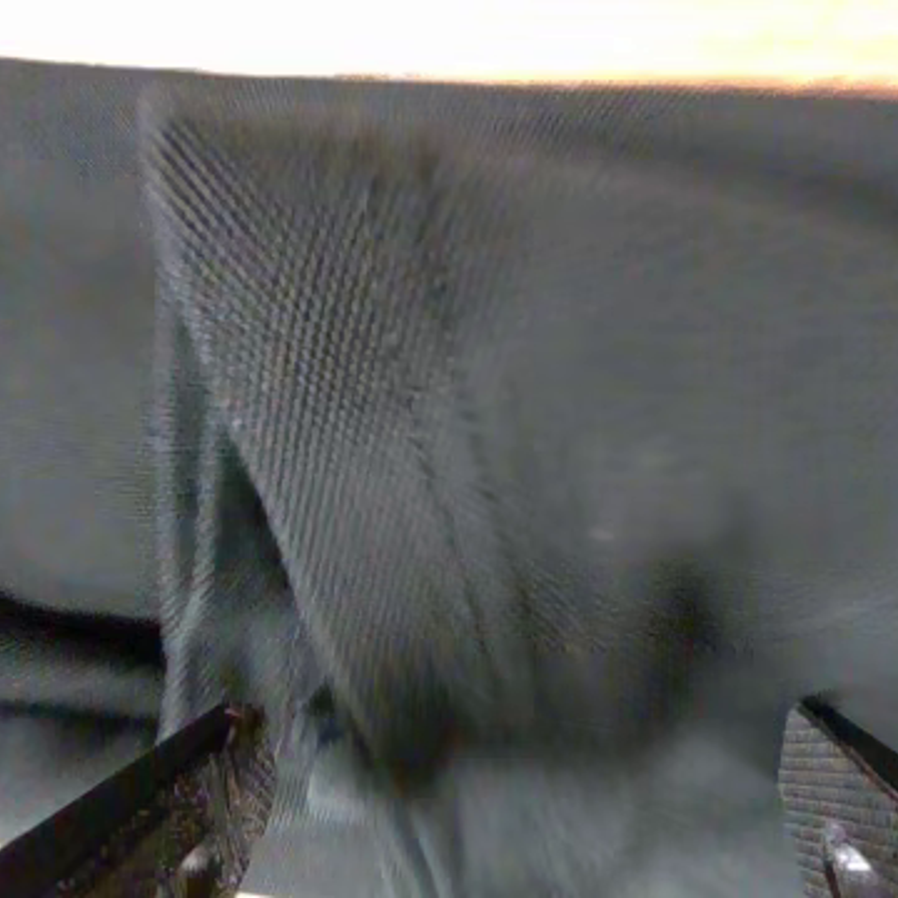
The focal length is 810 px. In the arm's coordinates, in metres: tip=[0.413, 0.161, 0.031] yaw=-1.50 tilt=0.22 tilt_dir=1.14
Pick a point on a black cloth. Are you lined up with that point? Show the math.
Black cloth: at (702, 407)
Going straight down, the gripper lands at: (574, 583)
Gap right in the image ≈ 0.018 m
Gap up in the image ≈ 0.030 m
Image right, in the arm's axes = (cos(yaw), sin(yaw)) = (cos(-1.50), sin(-1.50)) = (0.071, -0.997)
Image up, in the arm's axes = (-sin(yaw), cos(yaw)) = (0.997, 0.071)
Move = gap right × image right + gap up × image up = 0.018 × (0.071, -0.997) + 0.030 × (0.997, 0.071) = (0.031, -0.016) m
Goal = tip + move = (0.413, 0.161) + (0.031, -0.016) = (0.444, 0.145) m
Distance to move = √(0.031² + (-0.016)²) = 0.035 m
Lined up (within 0.02 m)? 0.035 ≥ 0.02, so no
